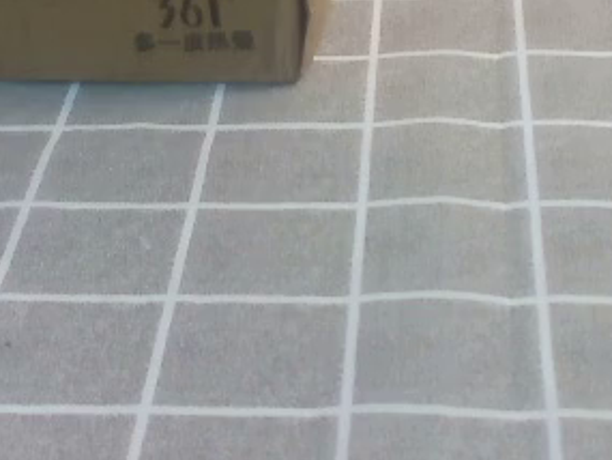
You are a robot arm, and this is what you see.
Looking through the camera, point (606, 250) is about 14 inches away.
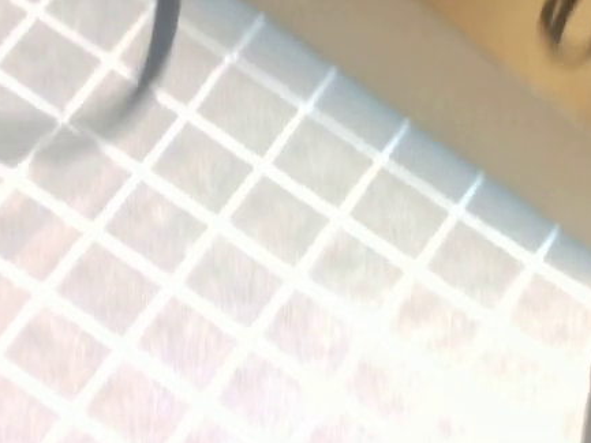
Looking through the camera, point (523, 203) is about 17 inches away.
